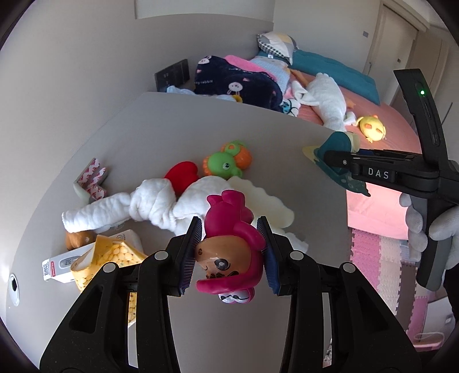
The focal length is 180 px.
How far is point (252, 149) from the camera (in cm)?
26.9
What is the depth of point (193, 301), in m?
0.141
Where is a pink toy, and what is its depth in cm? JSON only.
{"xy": [228, 254], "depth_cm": 8.0}
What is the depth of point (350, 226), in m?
0.921
